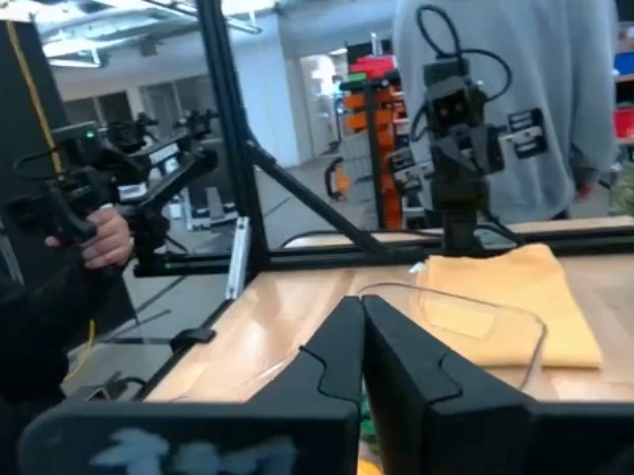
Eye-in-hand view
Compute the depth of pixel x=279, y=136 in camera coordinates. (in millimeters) Depth: 4949 millimeters.
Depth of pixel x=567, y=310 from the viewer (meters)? Estimated at 0.47 meters.
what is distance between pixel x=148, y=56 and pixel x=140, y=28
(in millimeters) Roughly 268 millimeters.
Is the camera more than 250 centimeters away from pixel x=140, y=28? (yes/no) yes
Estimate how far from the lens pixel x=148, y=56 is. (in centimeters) Somewhere near 441 centimeters.
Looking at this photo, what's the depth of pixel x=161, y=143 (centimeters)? Somewhere near 85 centimeters.
